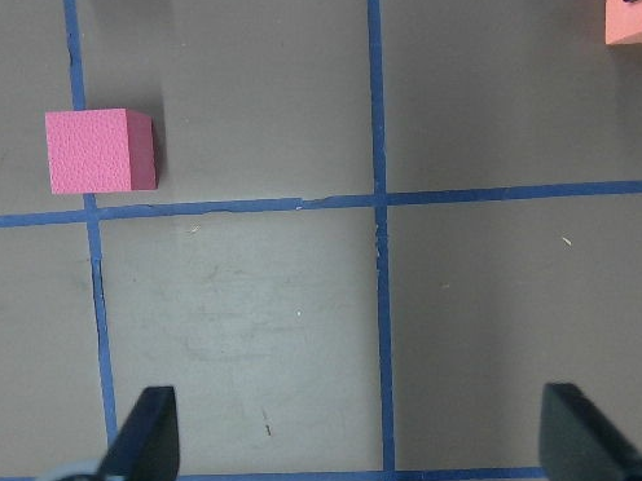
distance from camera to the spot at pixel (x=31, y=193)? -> About 50.3 centimetres.
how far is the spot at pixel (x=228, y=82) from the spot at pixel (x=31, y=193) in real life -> About 19.0 centimetres.
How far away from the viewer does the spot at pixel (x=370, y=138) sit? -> About 48.4 centimetres.
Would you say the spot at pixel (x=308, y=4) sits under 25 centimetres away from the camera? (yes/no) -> No.
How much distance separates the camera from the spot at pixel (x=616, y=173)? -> About 47.8 centimetres.
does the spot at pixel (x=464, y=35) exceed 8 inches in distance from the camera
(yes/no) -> Yes.
